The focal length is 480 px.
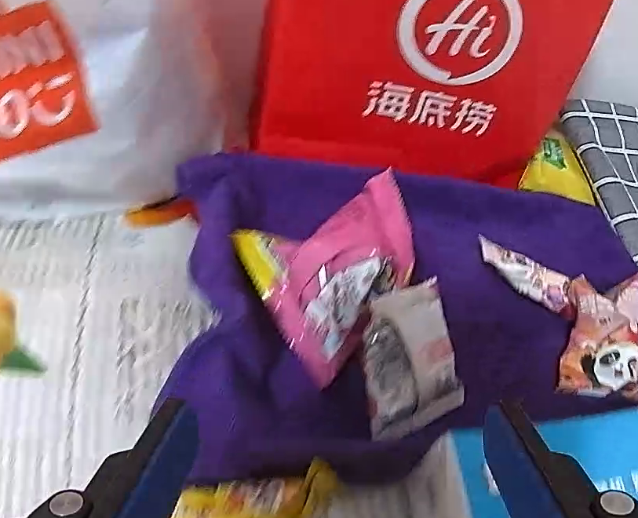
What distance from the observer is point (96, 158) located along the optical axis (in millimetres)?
258

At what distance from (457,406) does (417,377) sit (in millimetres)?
47

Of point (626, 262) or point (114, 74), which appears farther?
point (626, 262)

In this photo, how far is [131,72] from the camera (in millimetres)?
228

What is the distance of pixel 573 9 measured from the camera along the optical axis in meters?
0.26

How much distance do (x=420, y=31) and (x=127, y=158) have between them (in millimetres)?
194

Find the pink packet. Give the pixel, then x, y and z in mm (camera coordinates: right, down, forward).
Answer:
(340, 276), at (11, 9, 243)

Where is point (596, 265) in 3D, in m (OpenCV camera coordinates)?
(0.235, 0.004, 0.362)

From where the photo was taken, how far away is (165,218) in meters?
0.32

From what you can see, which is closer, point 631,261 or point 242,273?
point 242,273

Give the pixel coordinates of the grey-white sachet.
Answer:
(413, 355)

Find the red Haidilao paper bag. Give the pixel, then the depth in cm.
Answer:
[444, 10], 26.2 cm

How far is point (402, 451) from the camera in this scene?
0.668 feet

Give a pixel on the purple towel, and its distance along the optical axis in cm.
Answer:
(515,238), 37.4 cm

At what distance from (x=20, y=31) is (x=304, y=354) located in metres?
0.23

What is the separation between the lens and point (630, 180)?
41.0cm

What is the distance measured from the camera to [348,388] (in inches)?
9.94

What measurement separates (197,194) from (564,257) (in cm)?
29.4

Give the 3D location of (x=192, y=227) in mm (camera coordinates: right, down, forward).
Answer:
(-85, -22, 316)

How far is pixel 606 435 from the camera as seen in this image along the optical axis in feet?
0.65

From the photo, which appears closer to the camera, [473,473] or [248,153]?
[473,473]
